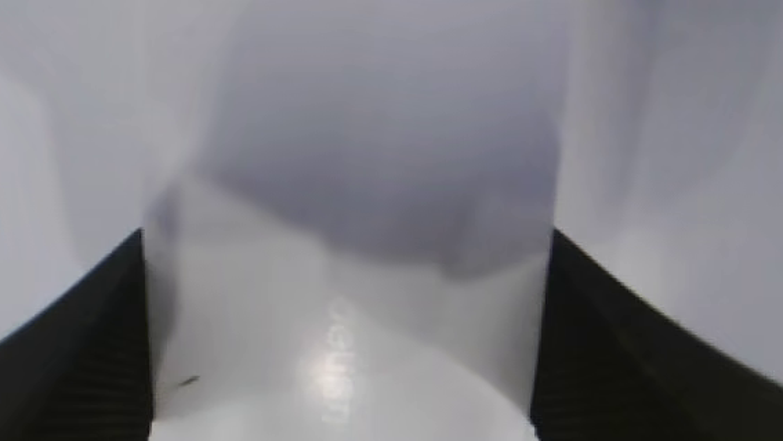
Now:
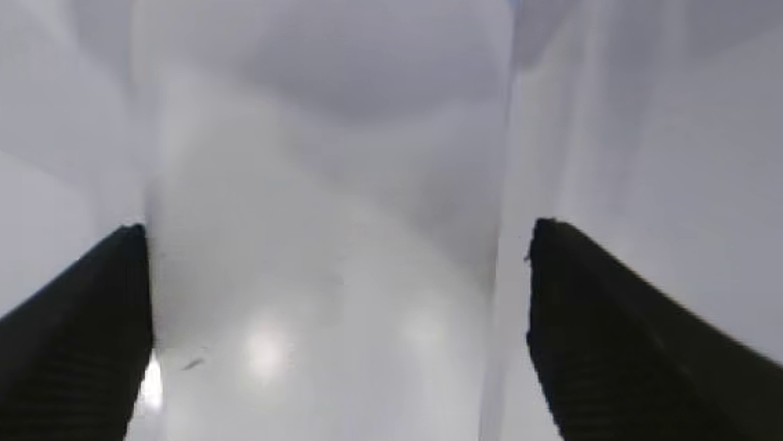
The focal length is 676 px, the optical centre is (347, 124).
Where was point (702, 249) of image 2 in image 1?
[715, 196]
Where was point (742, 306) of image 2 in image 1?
[753, 254]
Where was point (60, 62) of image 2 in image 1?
out of view
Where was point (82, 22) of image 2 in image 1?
out of view
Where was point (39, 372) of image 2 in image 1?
on the gripper
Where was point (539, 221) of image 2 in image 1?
on the gripper
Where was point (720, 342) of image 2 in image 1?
on the gripper
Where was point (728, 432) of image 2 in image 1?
on the gripper
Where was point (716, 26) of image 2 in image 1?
out of view
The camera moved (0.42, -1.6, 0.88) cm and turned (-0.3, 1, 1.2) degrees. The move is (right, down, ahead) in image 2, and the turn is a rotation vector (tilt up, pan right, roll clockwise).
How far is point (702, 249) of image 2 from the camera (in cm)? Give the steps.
In image 1: (715, 196)
Lens distortion: small
With the camera's turn undone = (715, 196) rotated by (0.3, -1, -1.2) degrees = (701, 184)
Disparity in y = 184 - 249 = -65 px
Pixels from centre = 184 - 124 = 60 px
Depth = (focal length * move down - pixels from centre * move ahead) / disparity = (676 * (-1.6) - 60 * 0.88) / (-65) = (-1081.6 - 52.8) / (-65) = -1134.4 / (-65) = 17.5 cm
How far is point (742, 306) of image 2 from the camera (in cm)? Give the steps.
In image 1: (753, 254)
Lens distortion: small
With the camera's turn undone = (753, 254) rotated by (0.3, -1, -1.2) degrees = (739, 241)
Disparity in y = 241 - 306 = -65 px
Pixels from centre = 241 - 124 = 117 px
Depth = (focal length * move down - pixels from centre * move ahead) / disparity = (676 * (-1.6) - 117 * 0.88) / (-65) = (-1081.6 - 102.96) / (-65) = -1184.56 / (-65) = 18.2 cm
